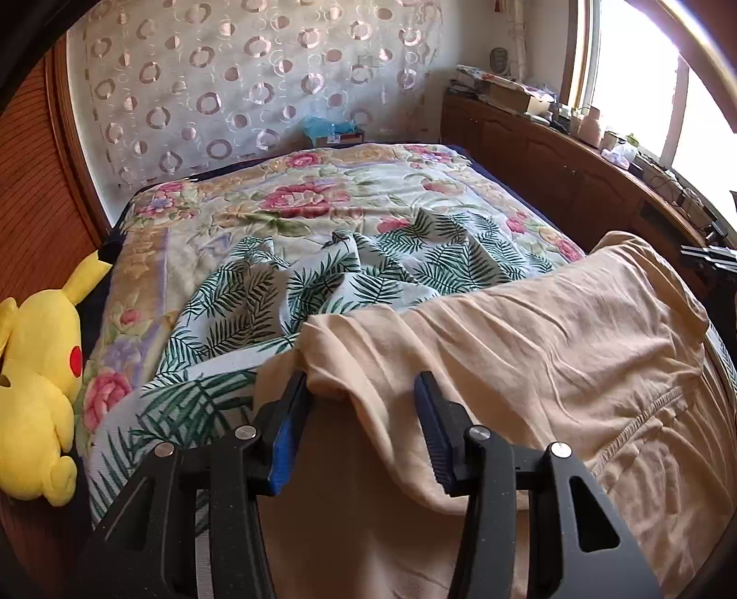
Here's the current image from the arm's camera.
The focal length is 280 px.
How far away does the point at (400,89) sit from the point where this was shot?
A. 1430 mm
B. 2920 mm
A.
Report the depth value at the point at (201,437).
A. 160 mm
B. 109 mm
B.
distance from camera to the point at (235,155)?
A. 1421 mm
B. 799 mm
C. 2529 mm
A.
Please identify which of the point at (213,304) and the point at (488,139) is nearest the camera.
A. the point at (213,304)
B. the point at (488,139)
A.
Estimate how far from the lens the point at (365,519) is.
A. 89 mm
B. 353 mm
C. 44 mm
D. 177 mm
A.
Where along the depth axis is the point at (530,471), counting from the camera?
A. 61 mm
B. 42 mm
A.
